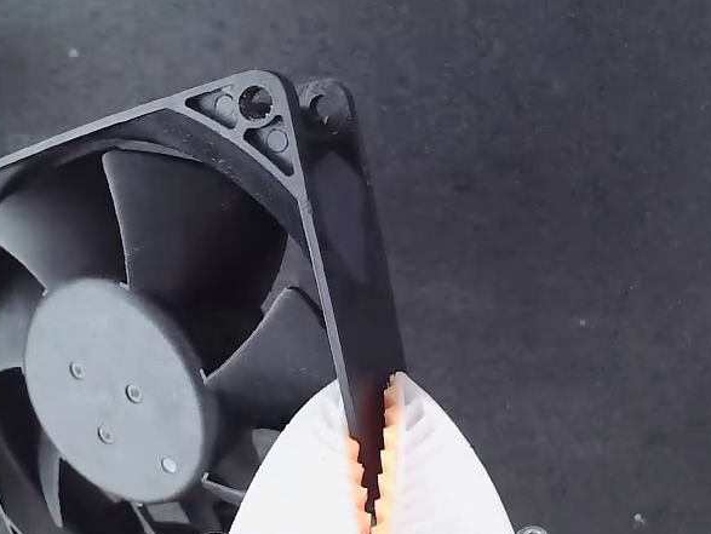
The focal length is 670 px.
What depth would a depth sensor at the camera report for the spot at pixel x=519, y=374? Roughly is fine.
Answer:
21 cm
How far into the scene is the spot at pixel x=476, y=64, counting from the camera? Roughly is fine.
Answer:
19 cm
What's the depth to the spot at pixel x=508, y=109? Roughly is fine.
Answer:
19 cm
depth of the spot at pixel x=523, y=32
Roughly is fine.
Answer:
18 cm
